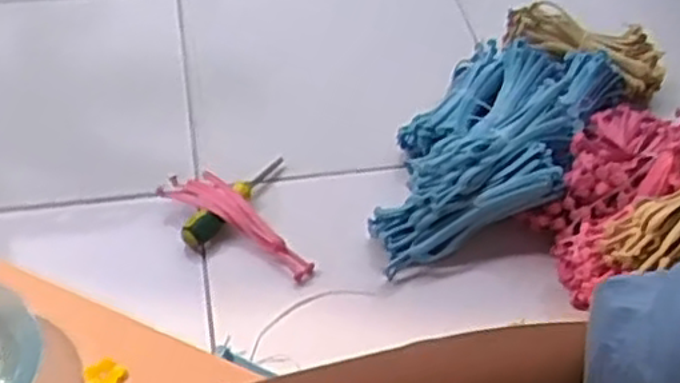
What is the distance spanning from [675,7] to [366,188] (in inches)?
26.98

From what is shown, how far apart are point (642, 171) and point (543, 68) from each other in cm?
19.2

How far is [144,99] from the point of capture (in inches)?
73.03

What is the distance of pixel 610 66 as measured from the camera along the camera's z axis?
1033mm

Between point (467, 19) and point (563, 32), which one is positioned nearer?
point (563, 32)

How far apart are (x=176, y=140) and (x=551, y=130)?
1197 millimetres

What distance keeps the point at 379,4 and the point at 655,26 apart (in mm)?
440

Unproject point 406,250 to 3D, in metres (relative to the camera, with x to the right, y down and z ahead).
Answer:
(0.069, 0.061, 0.892)

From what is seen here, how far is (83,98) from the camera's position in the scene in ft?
5.999

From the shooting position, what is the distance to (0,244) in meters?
0.907

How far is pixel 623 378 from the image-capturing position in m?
0.318

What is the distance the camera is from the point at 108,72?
1.784 meters

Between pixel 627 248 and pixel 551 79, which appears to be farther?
pixel 551 79

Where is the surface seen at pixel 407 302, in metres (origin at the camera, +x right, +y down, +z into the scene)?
(0.070, 0.114, 0.884)

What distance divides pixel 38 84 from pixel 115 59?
183 millimetres

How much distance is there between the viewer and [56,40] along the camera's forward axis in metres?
1.689

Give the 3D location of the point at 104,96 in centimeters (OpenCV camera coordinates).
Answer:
(-48.1, -19.3, 183.8)

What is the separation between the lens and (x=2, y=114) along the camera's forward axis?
1864 millimetres

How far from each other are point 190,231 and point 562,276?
0.386 meters

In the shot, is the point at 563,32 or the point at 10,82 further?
the point at 10,82

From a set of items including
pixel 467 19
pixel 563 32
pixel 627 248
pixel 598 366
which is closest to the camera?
pixel 598 366

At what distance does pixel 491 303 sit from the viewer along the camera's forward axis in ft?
2.934

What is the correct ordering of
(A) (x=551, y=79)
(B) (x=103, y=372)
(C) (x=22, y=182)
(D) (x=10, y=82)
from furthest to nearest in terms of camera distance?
(C) (x=22, y=182)
(D) (x=10, y=82)
(A) (x=551, y=79)
(B) (x=103, y=372)
